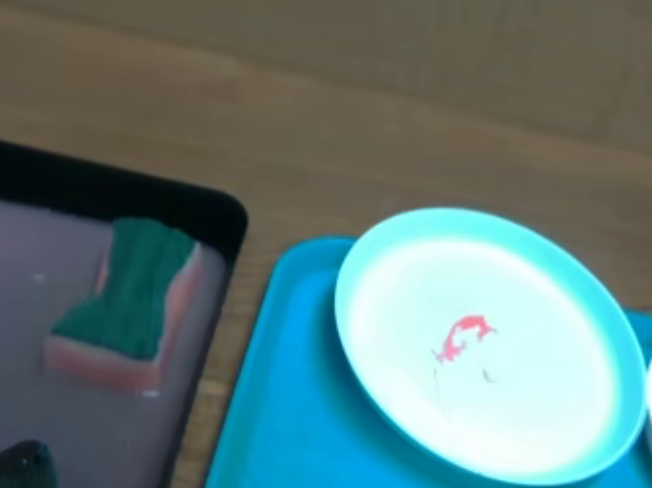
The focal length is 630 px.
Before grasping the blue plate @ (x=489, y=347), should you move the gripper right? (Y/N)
Y.
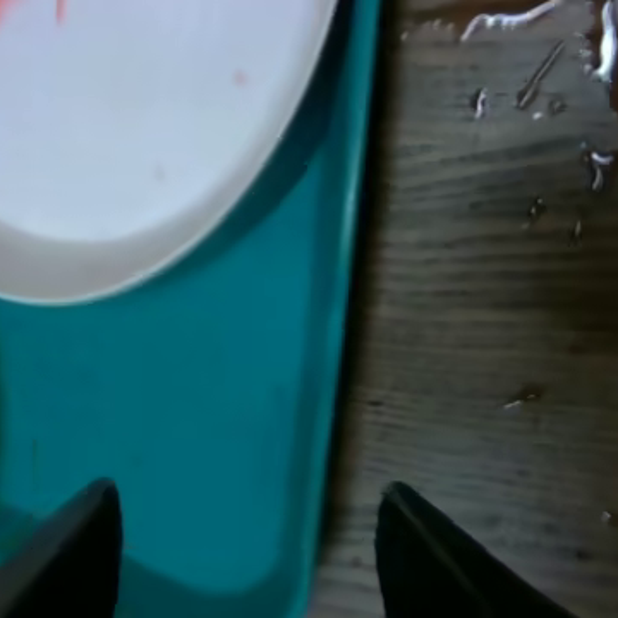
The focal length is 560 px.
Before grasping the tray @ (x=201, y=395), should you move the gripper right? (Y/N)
N.
